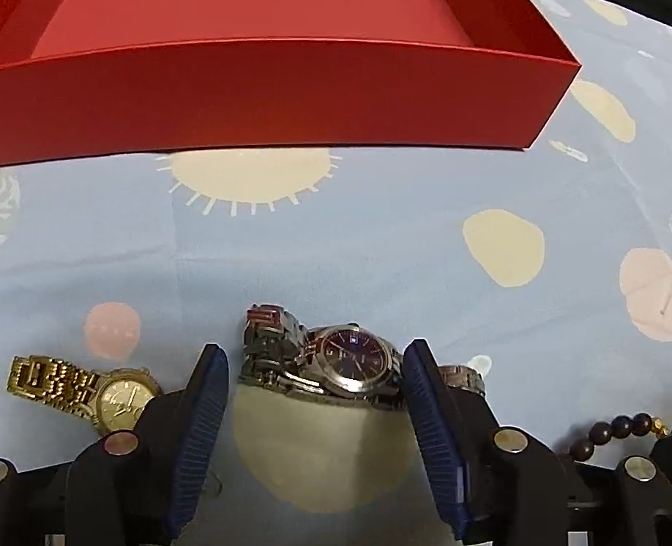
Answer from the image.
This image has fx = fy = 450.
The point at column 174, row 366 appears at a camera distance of 5 in.
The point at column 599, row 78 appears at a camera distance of 9 in.
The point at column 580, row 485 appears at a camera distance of 3 in.
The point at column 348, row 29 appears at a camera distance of 8 in.
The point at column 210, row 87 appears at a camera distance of 5 in.
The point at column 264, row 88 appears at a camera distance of 5 in.
